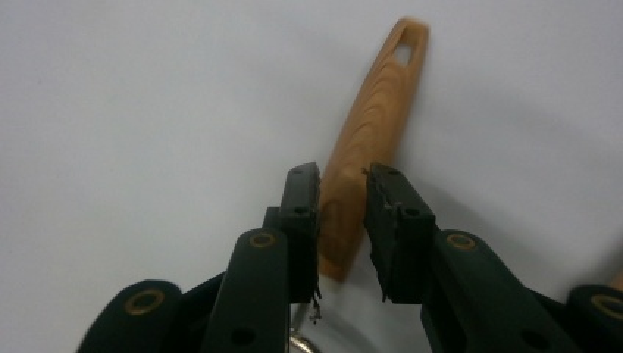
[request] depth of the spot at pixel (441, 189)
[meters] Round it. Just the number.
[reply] 0.14
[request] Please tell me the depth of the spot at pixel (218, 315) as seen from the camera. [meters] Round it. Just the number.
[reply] 0.05
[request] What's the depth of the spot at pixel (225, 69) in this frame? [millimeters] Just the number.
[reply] 165
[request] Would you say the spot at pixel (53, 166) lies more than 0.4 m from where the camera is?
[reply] No
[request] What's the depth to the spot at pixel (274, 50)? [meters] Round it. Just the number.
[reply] 0.16
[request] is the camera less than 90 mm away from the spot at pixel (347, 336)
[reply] No
